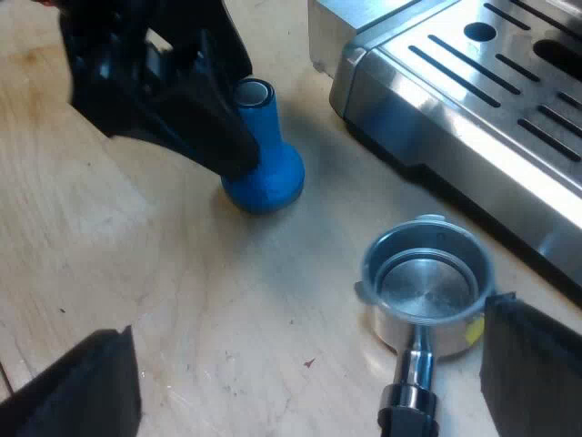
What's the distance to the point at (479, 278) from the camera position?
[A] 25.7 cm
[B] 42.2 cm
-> [A] 25.7 cm
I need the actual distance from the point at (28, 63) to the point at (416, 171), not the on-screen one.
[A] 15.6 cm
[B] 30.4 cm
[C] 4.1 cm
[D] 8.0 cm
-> [B] 30.4 cm
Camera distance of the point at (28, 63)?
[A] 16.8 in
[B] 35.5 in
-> [A] 16.8 in
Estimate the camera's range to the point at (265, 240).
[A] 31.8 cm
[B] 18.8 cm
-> [A] 31.8 cm
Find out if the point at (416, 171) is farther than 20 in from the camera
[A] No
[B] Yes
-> [A] No
